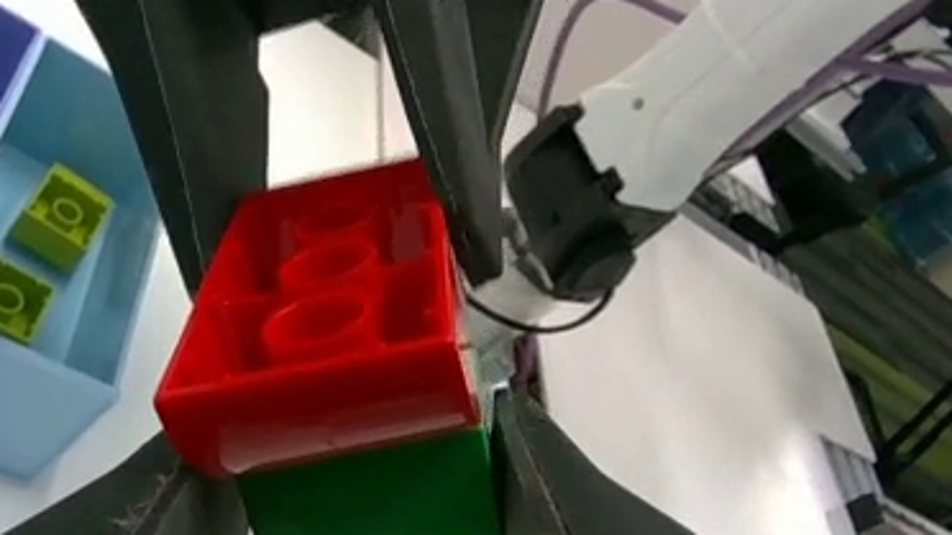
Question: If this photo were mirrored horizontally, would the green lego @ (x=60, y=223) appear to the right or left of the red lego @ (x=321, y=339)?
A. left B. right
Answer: B.

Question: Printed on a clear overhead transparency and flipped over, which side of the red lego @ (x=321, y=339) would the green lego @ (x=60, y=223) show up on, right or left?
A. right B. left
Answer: A.

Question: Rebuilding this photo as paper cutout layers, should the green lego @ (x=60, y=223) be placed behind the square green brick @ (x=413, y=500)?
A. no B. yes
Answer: B.

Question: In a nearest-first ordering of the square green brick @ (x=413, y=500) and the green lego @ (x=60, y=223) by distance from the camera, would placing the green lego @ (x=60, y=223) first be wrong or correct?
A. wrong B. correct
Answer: A.

